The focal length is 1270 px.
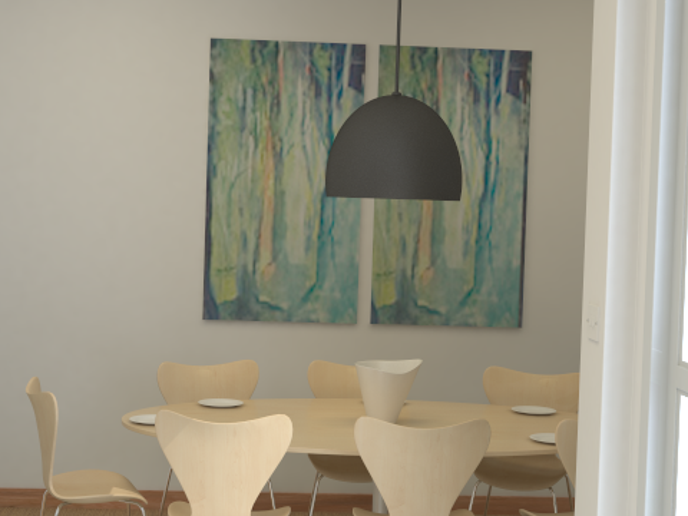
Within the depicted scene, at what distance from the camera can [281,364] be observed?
22.5 feet

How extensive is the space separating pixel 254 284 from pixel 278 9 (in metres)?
1.48

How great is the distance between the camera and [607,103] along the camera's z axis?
150 inches

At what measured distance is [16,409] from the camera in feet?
22.2

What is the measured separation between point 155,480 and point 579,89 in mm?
3125

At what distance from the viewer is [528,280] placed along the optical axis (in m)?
6.94

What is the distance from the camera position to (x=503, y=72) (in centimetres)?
685

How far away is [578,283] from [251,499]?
2.87 meters

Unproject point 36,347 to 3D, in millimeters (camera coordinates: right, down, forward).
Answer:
(-1640, 477, 6757)

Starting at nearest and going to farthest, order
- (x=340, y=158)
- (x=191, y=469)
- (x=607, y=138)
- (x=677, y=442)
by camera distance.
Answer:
(x=677, y=442) → (x=607, y=138) → (x=191, y=469) → (x=340, y=158)

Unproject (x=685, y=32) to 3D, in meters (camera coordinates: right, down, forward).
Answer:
(0.96, -0.64, 3.57)

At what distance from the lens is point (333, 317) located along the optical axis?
22.5 ft

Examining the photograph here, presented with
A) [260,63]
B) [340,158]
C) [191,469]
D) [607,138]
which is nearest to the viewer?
[607,138]

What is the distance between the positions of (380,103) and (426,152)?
307 mm

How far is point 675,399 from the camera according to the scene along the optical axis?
358cm

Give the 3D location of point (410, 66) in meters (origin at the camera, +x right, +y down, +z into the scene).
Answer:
(0.36, -1.03, 6.81)

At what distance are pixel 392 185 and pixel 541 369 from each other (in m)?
2.15

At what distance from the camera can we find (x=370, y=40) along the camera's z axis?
6.81 metres

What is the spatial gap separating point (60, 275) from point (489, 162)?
238cm

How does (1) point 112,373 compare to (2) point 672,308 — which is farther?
(1) point 112,373

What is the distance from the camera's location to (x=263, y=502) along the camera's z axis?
6877mm

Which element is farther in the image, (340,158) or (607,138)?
(340,158)

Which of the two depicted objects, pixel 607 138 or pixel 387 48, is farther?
pixel 387 48
